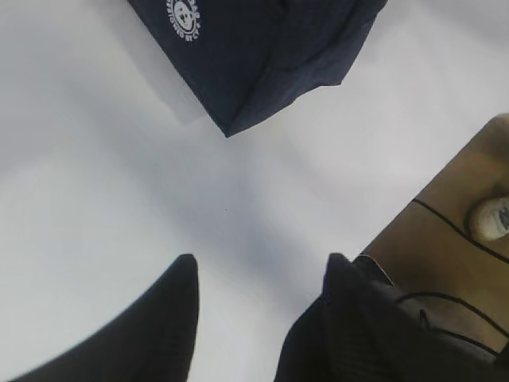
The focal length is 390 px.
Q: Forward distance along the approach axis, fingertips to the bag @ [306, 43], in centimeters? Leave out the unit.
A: 15.2
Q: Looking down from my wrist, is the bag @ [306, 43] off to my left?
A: No
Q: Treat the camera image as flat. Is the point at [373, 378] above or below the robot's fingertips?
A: Below
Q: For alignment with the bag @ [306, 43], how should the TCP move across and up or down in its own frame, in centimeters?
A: right by 2.8; up by 6.4
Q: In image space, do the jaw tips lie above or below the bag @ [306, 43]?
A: Below
